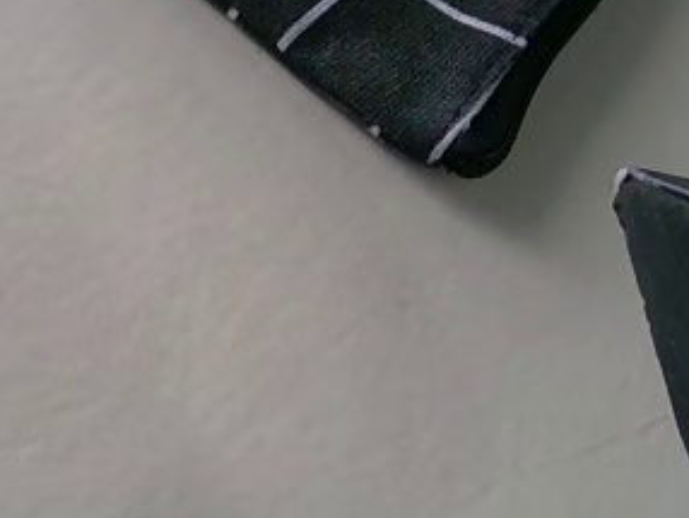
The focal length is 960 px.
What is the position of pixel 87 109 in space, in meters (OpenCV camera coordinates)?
(-0.042, -0.025, 0.153)

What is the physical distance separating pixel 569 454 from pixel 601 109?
0.073 meters

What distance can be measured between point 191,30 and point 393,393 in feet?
0.239

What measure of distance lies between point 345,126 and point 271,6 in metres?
0.026

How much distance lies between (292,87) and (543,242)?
0.053 metres

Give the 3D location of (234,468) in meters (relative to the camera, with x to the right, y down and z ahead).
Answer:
(-0.016, 0.030, 0.140)

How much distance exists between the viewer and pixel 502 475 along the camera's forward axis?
0.514 feet

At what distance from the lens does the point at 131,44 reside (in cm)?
16.1

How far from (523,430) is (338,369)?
0.033 m

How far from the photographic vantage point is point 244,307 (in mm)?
150

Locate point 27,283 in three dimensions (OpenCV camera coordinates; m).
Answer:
(-0.047, 0.004, 0.138)

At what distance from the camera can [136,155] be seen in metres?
0.154

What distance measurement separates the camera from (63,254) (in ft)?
0.465

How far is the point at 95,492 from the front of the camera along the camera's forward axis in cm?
13.0

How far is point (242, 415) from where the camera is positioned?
0.143 m

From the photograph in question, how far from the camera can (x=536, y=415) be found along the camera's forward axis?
0.164 metres

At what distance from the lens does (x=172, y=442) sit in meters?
0.137

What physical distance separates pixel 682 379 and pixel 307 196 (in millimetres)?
81
